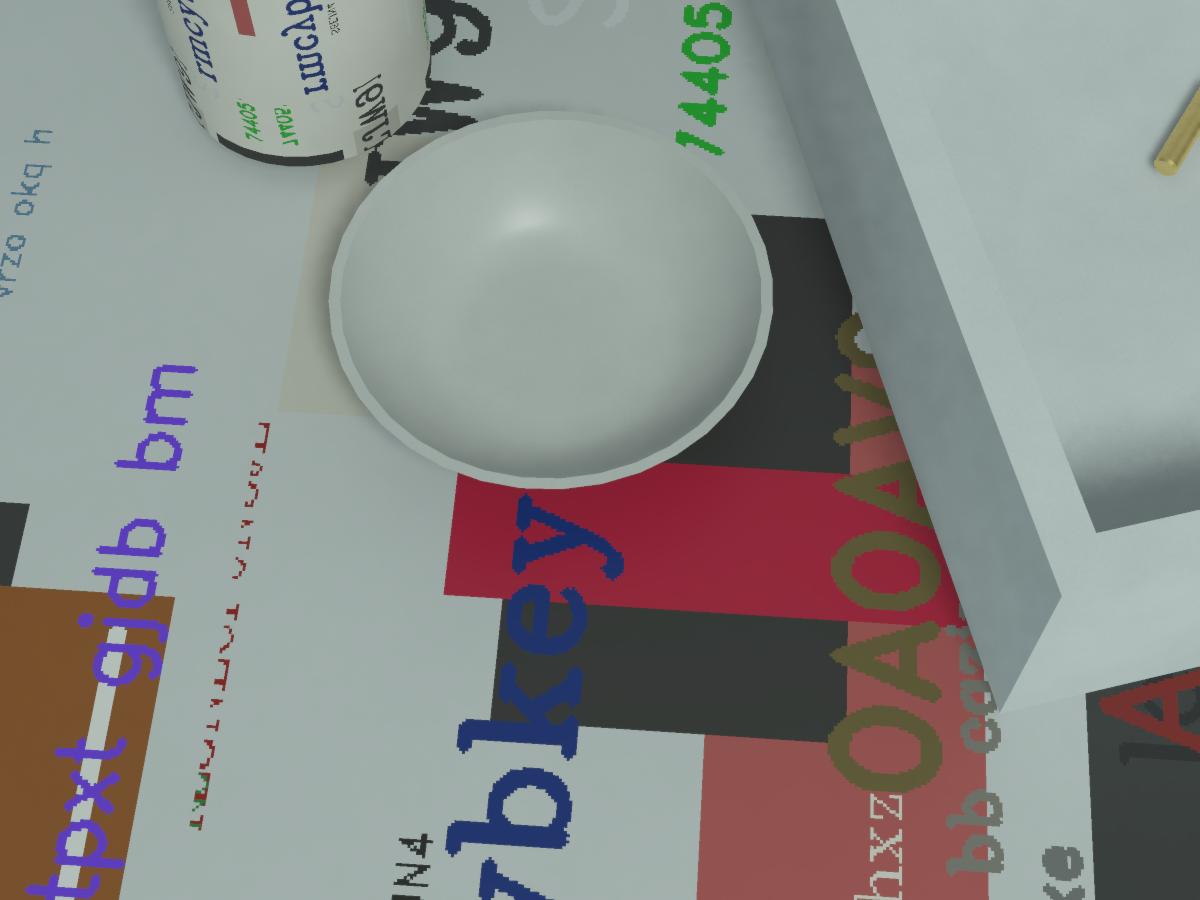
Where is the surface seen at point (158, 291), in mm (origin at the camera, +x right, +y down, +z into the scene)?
(-124, -44, 543)

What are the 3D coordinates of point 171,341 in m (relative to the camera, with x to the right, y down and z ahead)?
(-0.118, -0.030, 0.535)

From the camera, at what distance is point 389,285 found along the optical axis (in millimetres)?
525

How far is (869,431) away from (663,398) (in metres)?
0.056

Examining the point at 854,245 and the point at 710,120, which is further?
the point at 710,120

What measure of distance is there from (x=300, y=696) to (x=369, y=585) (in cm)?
3.4

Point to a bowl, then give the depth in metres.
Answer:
(551, 299), 0.536 metres

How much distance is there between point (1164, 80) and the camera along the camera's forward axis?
0.571 m

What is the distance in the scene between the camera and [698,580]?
0.502m

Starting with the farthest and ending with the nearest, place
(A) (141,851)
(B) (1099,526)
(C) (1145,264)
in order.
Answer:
(C) (1145,264) → (B) (1099,526) → (A) (141,851)

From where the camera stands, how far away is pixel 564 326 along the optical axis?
0.532 metres

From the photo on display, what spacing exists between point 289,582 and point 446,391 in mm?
67

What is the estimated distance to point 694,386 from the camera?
51.4 cm

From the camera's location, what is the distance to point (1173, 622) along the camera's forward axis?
0.453 metres

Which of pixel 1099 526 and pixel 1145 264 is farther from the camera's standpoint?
pixel 1145 264

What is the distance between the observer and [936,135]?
47.4 centimetres

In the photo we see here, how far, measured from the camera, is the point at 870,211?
1.653 feet

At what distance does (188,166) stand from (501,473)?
0.152 metres
